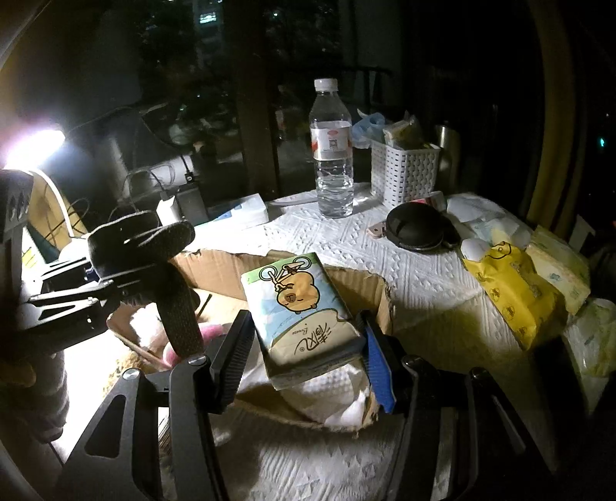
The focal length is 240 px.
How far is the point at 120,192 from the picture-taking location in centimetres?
37.5

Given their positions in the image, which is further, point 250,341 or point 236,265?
point 236,265

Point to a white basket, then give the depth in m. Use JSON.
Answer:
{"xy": [404, 174], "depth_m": 0.339}

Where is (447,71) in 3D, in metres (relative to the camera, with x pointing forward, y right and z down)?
(0.368, 0.343, -0.433)

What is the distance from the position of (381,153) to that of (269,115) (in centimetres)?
22.0

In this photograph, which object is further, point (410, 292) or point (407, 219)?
point (407, 219)

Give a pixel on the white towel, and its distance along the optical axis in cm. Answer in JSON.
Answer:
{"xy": [331, 393], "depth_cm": 14.5}

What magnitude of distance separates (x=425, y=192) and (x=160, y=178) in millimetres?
510

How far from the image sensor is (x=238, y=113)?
1.257 ft

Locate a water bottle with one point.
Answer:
[332, 154]

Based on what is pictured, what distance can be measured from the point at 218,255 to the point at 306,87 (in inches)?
13.87

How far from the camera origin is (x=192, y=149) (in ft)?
1.31

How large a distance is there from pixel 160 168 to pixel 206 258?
11.49 inches

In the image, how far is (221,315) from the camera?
0.25 m

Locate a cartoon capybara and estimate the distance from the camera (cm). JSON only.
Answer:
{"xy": [297, 308], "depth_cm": 10.8}

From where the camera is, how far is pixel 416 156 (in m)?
0.33

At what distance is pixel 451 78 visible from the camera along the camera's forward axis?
37.8cm

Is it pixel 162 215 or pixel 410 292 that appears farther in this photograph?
pixel 162 215

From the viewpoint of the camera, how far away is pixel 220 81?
0.34 metres

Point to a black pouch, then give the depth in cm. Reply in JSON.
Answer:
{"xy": [418, 227], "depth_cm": 28.6}

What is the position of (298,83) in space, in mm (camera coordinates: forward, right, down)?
(363, -11, -312)

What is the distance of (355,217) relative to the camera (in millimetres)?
385
